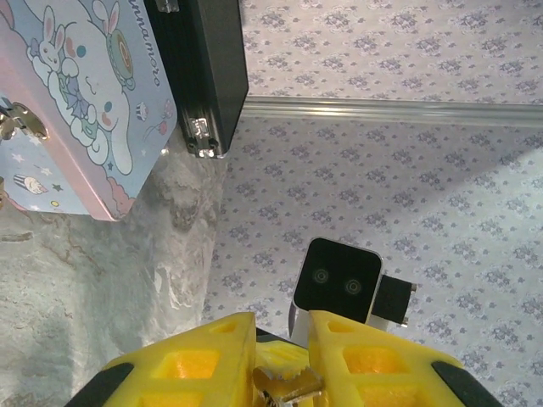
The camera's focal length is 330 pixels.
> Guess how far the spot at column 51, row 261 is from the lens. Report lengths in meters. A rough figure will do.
0.26 m
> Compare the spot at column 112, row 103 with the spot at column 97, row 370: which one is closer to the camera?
The spot at column 112, row 103
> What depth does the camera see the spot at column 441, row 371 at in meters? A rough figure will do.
0.06 m
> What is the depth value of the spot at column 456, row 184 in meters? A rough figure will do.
0.80 m
